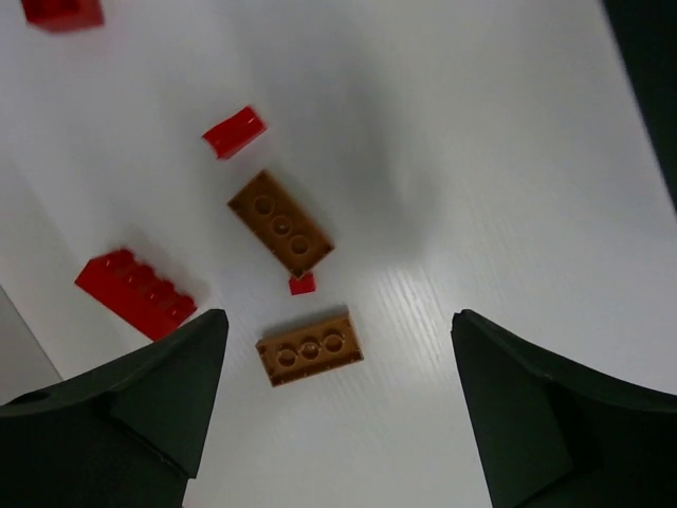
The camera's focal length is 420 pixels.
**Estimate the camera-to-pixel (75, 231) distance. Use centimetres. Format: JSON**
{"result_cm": 26.6}

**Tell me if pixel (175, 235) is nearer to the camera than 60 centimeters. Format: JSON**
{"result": true}

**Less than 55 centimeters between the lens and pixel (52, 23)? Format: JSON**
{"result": true}

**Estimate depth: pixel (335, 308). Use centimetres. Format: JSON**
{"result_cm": 27.4}

